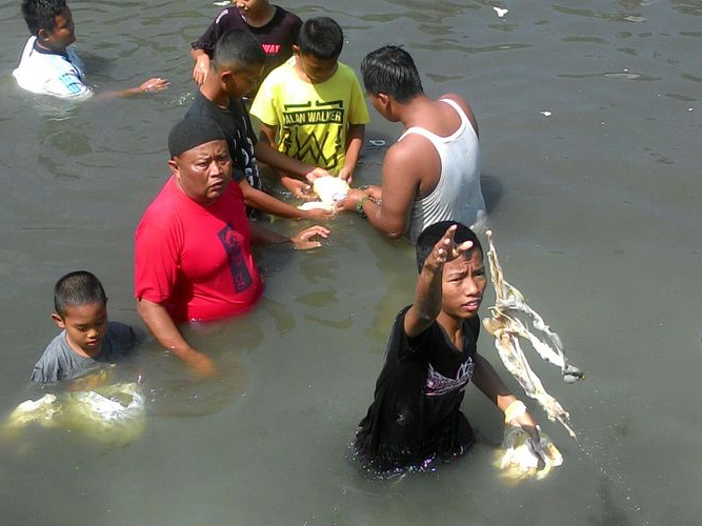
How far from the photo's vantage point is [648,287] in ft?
18.6

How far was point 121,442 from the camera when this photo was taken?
4.54 meters

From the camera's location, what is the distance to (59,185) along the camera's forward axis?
22.7 feet

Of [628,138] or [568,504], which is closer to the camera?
[568,504]

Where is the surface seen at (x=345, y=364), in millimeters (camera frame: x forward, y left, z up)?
(5095, 30, -578)

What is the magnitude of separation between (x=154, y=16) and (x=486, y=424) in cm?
695

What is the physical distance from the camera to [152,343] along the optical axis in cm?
513

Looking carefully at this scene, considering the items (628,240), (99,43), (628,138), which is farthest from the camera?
(99,43)

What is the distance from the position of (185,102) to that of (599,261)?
4182 millimetres

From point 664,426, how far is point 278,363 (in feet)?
6.98

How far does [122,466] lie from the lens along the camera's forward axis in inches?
174

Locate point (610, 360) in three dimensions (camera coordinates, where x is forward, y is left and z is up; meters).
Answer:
(5.10, -1.49, -0.56)

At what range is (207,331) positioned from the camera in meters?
5.21

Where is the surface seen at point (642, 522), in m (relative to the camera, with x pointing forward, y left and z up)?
(4.16, -1.36, -1.21)

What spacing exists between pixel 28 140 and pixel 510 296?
5.04m

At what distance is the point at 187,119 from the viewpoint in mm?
4896

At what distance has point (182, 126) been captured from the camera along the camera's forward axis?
4.69 meters

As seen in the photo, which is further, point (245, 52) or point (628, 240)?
point (628, 240)

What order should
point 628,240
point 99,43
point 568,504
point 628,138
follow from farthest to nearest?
point 99,43
point 628,138
point 628,240
point 568,504

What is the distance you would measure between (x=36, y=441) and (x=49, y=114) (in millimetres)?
4151

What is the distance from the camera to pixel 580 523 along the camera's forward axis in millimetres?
4168

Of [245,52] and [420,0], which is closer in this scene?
[245,52]

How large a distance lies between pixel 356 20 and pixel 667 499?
681 centimetres
